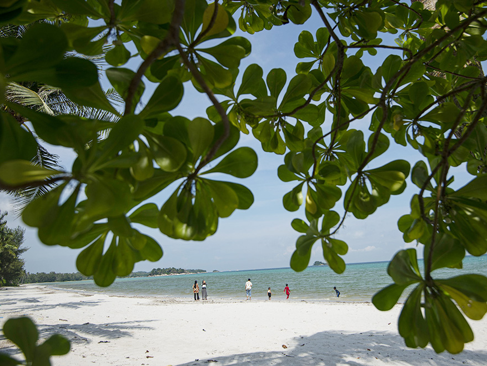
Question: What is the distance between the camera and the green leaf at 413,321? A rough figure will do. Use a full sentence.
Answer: Seen from the camera, the green leaf at 413,321 lies at a depth of 73 centimetres.

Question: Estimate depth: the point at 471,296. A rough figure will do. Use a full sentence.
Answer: In this image, the depth of the point at 471,296 is roughly 72 centimetres.

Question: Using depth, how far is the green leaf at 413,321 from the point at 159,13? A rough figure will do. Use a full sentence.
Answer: The direct distance between the green leaf at 413,321 and the point at 159,13 works out to 82 centimetres.

